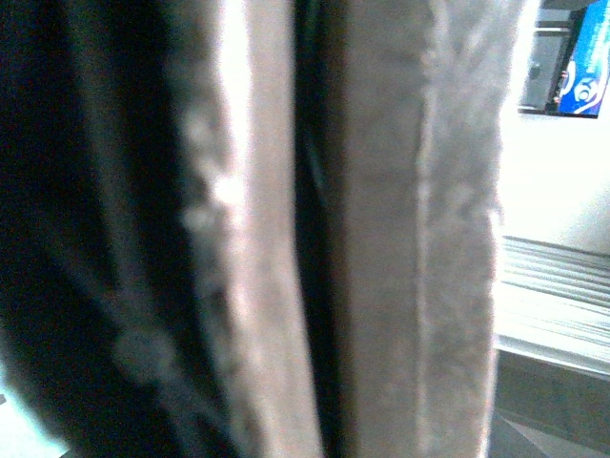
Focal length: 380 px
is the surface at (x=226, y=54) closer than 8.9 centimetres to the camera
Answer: yes
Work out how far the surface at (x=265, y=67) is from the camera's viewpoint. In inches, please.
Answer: 2.3 inches
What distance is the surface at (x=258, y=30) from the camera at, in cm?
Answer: 5.8 centimetres
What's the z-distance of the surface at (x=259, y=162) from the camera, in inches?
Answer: 2.5 inches
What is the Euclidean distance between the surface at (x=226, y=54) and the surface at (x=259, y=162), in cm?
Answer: 1.7 centimetres
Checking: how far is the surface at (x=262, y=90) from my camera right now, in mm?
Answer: 60 millimetres
